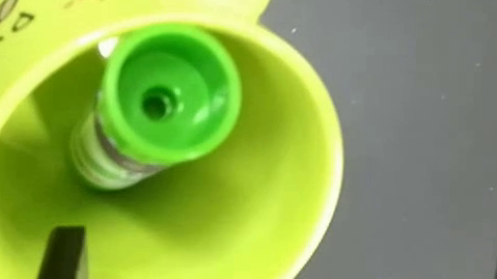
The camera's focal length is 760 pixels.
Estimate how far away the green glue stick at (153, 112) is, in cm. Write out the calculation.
Physical size: about 2.6 cm
Edge pixels: (122, 36), (174, 164)
Apparent size = sqrt((174 - 122)^2 + (164 - 36)^2) = 138 px
Distance = focal length * physical size / apparent size = 760 * 2.6 / 138 = 14.3 cm
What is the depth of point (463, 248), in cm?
33.8
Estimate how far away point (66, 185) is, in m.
0.239
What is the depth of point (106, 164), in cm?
18.2
